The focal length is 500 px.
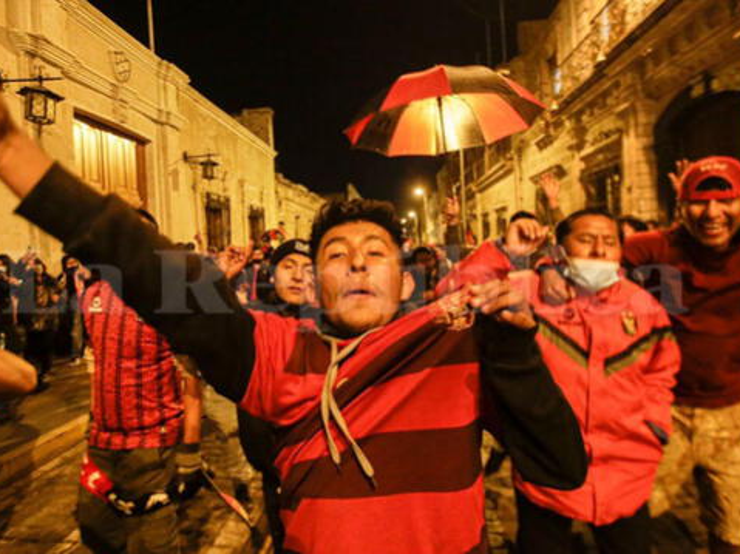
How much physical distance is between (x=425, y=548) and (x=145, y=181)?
46.4ft

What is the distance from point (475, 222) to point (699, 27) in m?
27.1

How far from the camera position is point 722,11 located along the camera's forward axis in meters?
9.95

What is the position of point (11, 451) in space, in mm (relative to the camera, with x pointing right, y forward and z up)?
(-3739, 5021, -1822)

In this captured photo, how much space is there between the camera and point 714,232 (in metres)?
3.13

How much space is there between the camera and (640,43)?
12737 millimetres

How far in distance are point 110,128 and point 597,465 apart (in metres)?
12.9

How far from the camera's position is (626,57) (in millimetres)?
13426

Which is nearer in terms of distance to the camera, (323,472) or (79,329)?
(323,472)

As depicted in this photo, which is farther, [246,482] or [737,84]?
[737,84]

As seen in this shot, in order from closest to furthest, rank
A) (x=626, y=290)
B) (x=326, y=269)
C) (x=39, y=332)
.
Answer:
1. (x=326, y=269)
2. (x=626, y=290)
3. (x=39, y=332)

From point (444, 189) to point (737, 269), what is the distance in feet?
167

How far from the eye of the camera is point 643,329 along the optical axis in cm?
273

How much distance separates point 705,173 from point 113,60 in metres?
12.8

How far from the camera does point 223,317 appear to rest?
1.38m

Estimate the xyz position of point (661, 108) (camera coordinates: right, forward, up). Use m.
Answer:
(7.01, 12.68, 4.06)

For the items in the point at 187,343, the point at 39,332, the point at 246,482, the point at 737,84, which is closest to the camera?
the point at 187,343

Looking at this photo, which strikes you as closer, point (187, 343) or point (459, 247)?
point (187, 343)

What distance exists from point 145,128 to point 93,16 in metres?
3.07

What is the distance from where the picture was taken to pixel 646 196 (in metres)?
13.1

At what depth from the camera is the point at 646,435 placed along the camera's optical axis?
258cm

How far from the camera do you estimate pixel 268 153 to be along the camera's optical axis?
87.6 ft

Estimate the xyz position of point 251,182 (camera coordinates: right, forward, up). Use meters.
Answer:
(-5.59, 23.25, 4.40)
